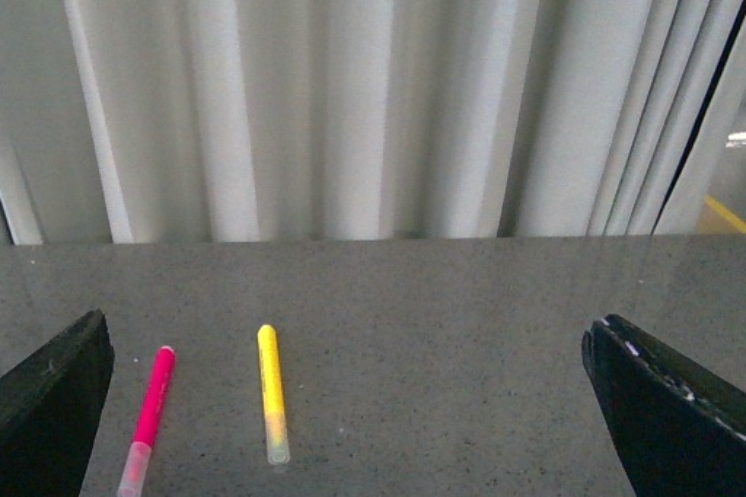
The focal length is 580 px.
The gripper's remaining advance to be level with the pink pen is 8.5 inches.
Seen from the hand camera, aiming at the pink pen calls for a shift down.
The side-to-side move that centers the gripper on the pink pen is 4.5 inches left.
